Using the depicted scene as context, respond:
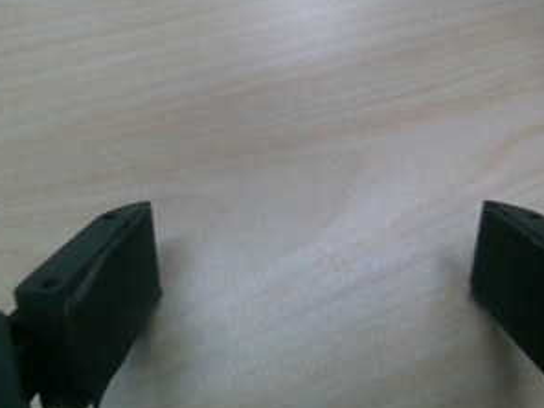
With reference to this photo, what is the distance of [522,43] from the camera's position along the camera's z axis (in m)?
0.140

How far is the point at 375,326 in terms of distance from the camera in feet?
0.326

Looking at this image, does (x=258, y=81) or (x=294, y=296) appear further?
(x=258, y=81)

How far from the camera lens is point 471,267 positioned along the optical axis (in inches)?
4.14

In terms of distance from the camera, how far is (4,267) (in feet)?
0.349

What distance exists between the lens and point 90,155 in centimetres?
12.1

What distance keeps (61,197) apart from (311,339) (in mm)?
80

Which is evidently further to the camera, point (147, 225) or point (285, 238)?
point (285, 238)

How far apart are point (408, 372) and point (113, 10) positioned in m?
0.155

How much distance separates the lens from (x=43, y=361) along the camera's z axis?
0.062 metres

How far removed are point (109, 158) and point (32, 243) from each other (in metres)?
0.032

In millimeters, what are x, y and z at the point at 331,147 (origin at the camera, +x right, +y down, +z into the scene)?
(18, -17, 122)

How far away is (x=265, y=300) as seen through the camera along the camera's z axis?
10.2 cm

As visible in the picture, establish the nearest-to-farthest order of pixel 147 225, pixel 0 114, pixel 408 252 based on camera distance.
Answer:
1. pixel 147 225
2. pixel 408 252
3. pixel 0 114

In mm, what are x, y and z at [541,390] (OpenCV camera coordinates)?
(63, 44, 93)

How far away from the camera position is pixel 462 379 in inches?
3.70

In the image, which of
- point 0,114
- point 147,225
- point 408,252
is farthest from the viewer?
point 0,114

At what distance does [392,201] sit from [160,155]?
0.070 m

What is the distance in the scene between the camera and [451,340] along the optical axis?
0.098m

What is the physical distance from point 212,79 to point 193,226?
53 millimetres

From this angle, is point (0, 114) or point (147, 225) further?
point (0, 114)

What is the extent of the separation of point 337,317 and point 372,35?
10.0 centimetres

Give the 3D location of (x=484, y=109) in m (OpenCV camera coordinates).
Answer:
(0.069, -0.031, 0.127)
